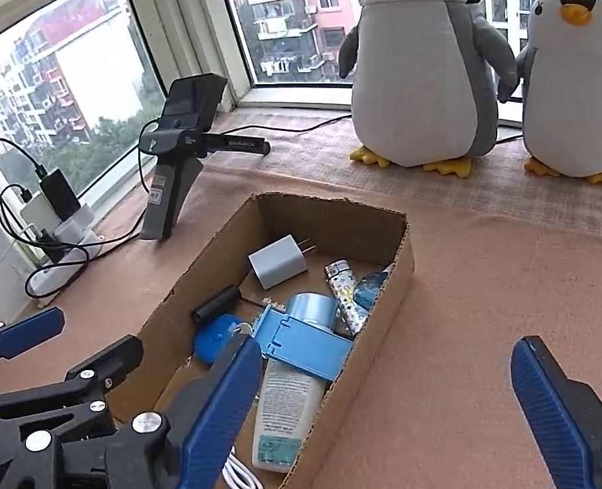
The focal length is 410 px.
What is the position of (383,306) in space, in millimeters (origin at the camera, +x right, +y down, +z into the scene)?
(59, 46, 293)

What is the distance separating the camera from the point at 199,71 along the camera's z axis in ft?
2.242

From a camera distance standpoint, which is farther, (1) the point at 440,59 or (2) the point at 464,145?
(2) the point at 464,145

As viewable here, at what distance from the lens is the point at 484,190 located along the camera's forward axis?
1.356 feet

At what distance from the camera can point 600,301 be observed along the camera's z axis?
27.5 cm

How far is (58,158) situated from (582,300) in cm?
71.8

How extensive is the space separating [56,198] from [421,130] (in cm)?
48.7

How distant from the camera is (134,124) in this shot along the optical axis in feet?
2.228

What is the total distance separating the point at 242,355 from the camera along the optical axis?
10.8 cm

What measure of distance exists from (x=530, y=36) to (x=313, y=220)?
29.2 centimetres

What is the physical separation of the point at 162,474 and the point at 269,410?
214mm

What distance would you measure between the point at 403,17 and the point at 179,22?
433 mm

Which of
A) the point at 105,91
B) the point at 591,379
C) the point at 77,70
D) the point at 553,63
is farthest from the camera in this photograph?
the point at 105,91

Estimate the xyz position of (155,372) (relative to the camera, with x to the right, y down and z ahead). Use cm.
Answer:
(-13.1, 11.0, 33.4)

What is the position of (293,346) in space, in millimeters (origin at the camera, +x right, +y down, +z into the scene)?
(-7, 73, 293)

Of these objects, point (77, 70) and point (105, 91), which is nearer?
point (77, 70)

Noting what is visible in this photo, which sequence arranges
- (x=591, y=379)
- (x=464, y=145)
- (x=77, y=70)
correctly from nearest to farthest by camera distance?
1. (x=591, y=379)
2. (x=464, y=145)
3. (x=77, y=70)

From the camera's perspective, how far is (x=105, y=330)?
1.405ft

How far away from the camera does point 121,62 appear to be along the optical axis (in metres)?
0.620

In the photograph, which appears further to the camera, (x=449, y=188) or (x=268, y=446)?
(x=449, y=188)

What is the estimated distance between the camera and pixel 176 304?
13.70 inches

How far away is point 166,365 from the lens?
1.122 ft

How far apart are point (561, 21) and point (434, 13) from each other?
127 mm
